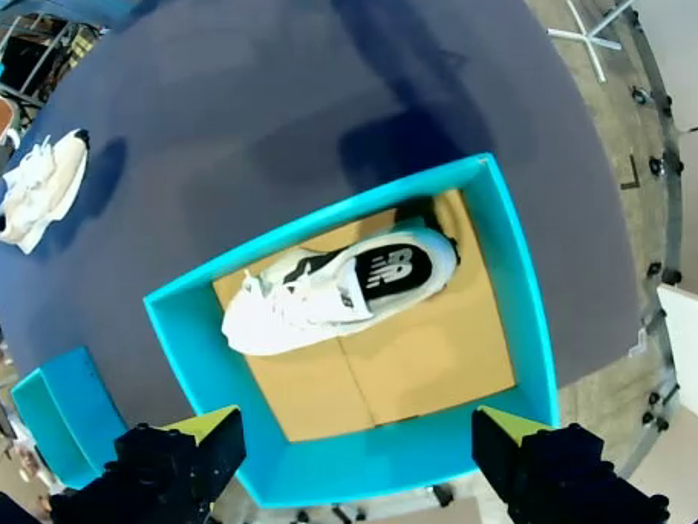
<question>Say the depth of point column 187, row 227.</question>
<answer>roughly 439 millimetres</answer>
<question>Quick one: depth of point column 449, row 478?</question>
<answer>roughly 276 millimetres</answer>
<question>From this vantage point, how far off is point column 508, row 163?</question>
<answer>roughly 364 millimetres</answer>
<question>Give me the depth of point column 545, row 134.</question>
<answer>roughly 350 millimetres</answer>
